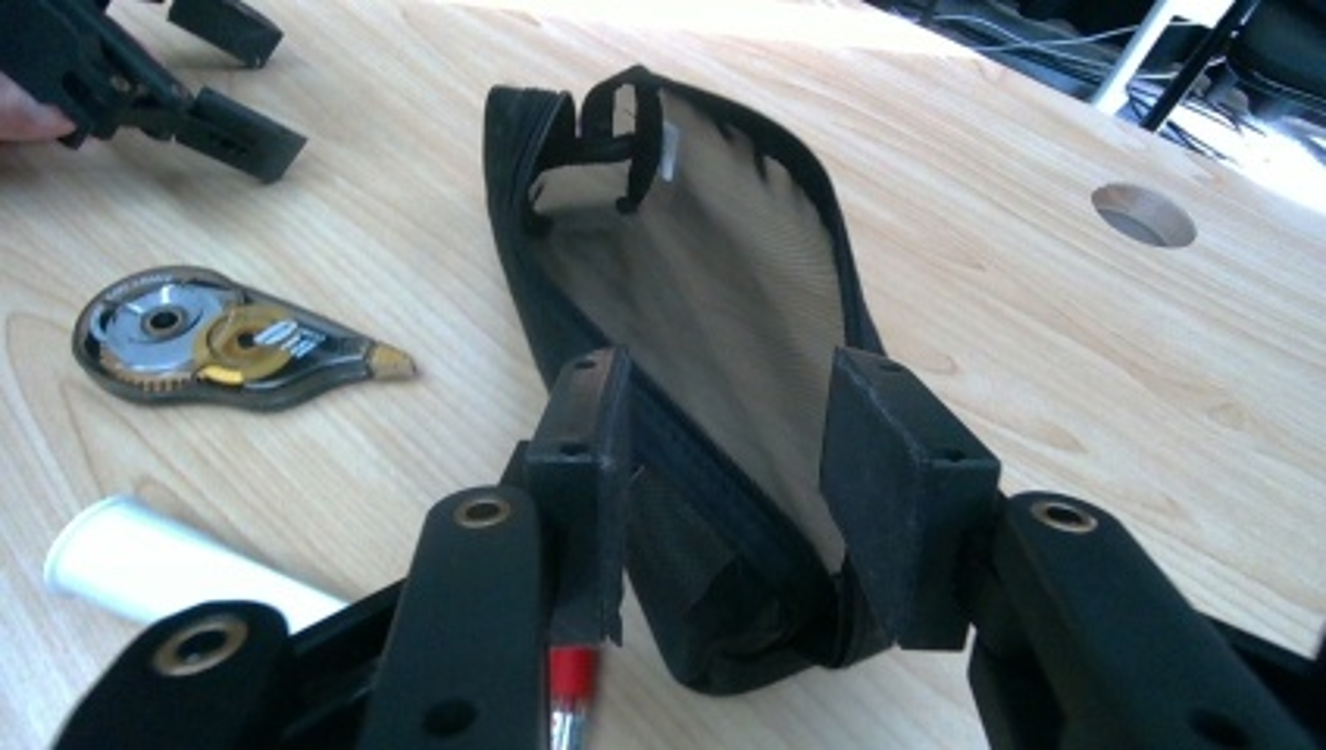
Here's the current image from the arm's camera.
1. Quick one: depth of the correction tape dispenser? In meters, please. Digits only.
0.213
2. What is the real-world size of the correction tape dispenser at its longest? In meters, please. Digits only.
0.095
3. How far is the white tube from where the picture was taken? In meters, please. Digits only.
0.162
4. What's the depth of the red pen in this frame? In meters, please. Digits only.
0.167
